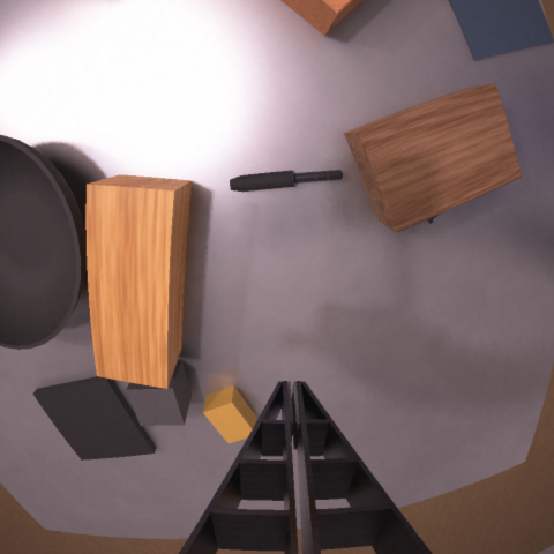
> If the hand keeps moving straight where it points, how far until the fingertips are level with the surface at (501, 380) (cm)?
It's 12 centimeters.
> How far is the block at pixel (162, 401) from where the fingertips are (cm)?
Around 14 centimeters, I'd say.
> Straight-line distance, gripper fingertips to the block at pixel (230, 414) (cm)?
14 centimeters from the fingertips.
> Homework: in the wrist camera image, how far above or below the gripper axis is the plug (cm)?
Move 7 centimeters up.
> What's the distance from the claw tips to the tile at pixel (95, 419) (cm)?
Estimated at 23 centimeters.
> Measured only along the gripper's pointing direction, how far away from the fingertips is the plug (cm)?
Close to 11 centimeters.
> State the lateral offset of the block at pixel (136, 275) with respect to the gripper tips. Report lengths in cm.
Something like 8 centimeters to the left.
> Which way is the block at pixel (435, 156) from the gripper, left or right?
Going by the photo, right.
